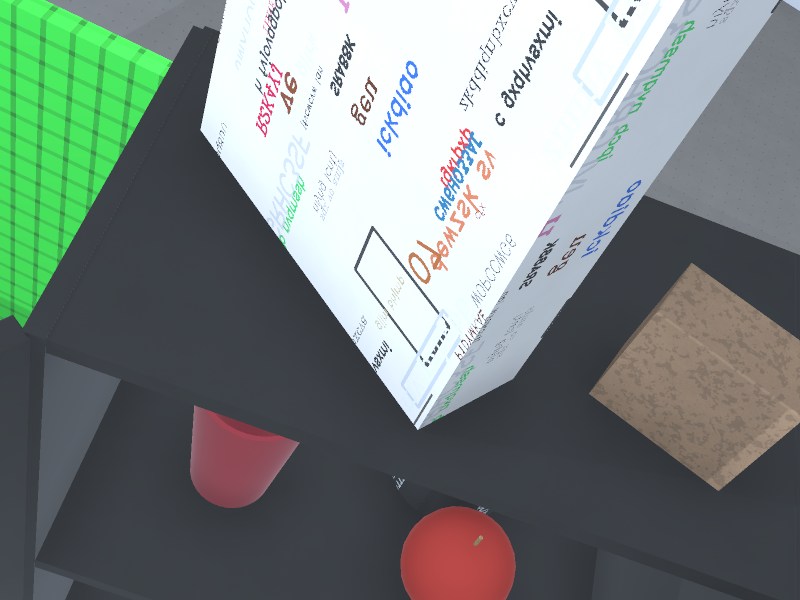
(1) i need the depth for the spot at pixel (47,596)
I need it in m.
Solution: Around 0.760 m
(2) how far away is the box at (706,379) from the camera in this shot
I need it in m.
Solution: Around 0.469 m
(3) What distance separates the box at (706,379) from the spot at pixel (112,596)? I need it in m.
Solution: Around 0.590 m
